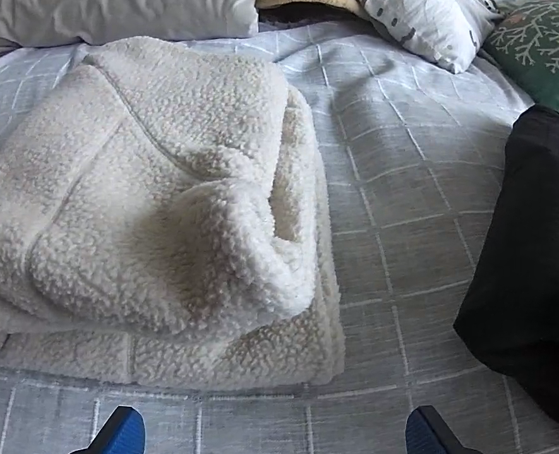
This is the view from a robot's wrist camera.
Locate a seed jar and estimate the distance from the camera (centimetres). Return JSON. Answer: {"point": null, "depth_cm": null}
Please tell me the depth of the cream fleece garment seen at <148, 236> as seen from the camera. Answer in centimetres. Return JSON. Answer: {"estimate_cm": 19.1}
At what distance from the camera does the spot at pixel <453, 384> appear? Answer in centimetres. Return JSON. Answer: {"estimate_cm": 22.8}
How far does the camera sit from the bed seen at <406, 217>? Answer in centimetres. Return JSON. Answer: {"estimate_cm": 32.8}
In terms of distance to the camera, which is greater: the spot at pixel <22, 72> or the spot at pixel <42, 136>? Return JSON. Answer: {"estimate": "spot at pixel <22, 72>"}
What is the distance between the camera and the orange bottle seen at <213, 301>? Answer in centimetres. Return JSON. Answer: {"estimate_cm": null}
